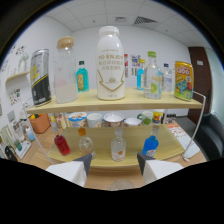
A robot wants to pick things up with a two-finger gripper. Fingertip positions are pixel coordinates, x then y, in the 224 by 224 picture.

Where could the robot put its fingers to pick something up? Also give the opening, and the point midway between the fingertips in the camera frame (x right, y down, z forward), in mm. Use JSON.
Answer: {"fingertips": [[109, 136], [126, 144]], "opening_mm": 49, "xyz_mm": [13, 65, 199]}

